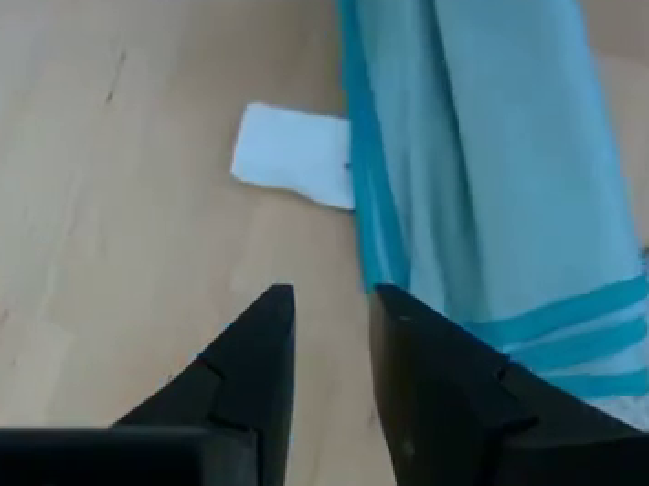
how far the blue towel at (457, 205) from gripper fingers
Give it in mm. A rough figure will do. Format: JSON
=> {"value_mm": 112}
